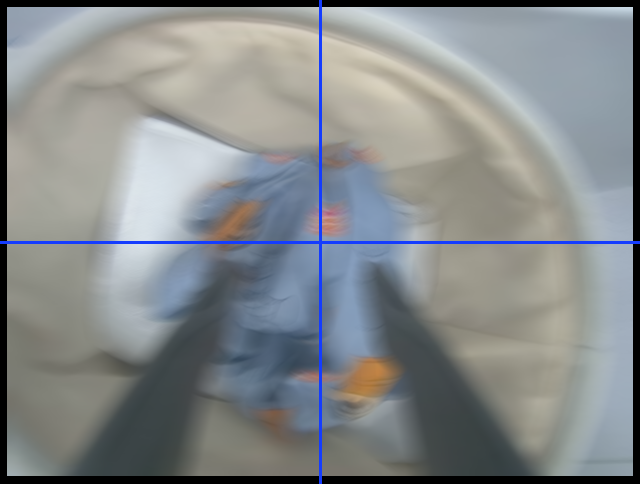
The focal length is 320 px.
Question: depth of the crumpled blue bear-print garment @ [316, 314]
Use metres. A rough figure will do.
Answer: Looking through the camera, the crumpled blue bear-print garment @ [316, 314] is about 0.19 m away.

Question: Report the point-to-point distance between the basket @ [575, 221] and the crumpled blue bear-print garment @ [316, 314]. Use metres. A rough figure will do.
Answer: Taking depth into account, the basket @ [575, 221] and the crumpled blue bear-print garment @ [316, 314] are 0.16 m apart.

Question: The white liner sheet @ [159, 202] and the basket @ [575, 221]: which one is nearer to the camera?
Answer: Of the white liner sheet @ [159, 202] and the basket @ [575, 221], the shallower in depth is the basket.

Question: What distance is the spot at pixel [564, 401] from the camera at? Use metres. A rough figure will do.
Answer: The spot at pixel [564, 401] is at a depth of 0.18 m.

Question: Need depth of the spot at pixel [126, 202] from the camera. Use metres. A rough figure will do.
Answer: The range from the camera to the spot at pixel [126, 202] is 0.21 m.

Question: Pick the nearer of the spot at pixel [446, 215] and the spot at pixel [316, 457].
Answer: Looking at the spot at pixel [446, 215] and the spot at pixel [316, 457], the camera sits closer to the spot at pixel [316, 457].

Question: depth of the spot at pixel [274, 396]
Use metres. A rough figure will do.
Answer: In this image, the depth of the spot at pixel [274, 396] is roughly 0.20 m.

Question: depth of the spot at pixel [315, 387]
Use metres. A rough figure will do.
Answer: From where the picture was taken, the spot at pixel [315, 387] is about 0.20 m away.

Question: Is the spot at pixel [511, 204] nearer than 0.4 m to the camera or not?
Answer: Yes

